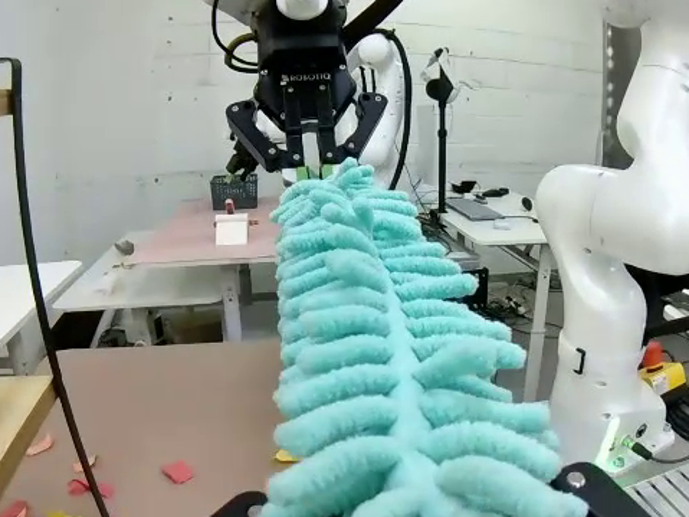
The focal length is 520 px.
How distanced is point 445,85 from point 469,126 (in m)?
1.50

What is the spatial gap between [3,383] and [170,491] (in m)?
0.20

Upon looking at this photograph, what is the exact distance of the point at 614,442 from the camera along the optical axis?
1.946 feet

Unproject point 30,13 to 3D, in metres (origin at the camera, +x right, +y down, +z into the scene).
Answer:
(-1.734, -1.354, 2.283)

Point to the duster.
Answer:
(377, 396)

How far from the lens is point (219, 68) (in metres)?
3.03

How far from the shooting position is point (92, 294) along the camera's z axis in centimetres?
166.4

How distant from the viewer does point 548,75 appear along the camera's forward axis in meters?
3.45

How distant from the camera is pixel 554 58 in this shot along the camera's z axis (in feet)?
11.26

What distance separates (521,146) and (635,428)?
3.22m

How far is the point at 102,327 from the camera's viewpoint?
208.6 cm

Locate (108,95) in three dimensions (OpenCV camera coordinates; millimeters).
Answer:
(-1463, -1010, 2900)

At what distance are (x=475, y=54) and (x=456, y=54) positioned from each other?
0.462ft

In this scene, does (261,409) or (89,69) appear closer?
(261,409)

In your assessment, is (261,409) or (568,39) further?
(568,39)

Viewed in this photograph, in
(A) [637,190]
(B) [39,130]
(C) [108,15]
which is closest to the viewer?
(A) [637,190]

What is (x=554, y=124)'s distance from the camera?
11.651 feet

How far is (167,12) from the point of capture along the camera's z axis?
2.88 meters
